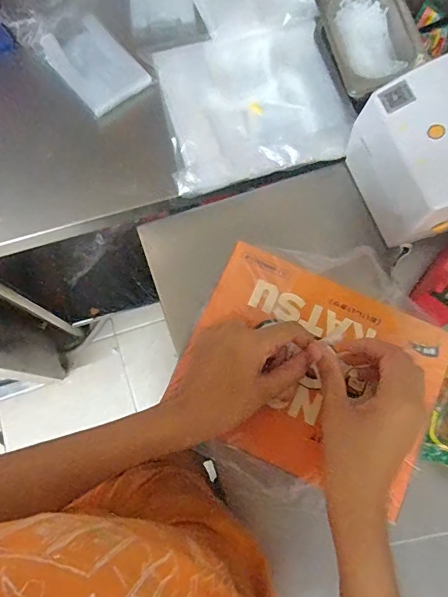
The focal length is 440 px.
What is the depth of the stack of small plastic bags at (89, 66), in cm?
67.5
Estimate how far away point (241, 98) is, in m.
0.637
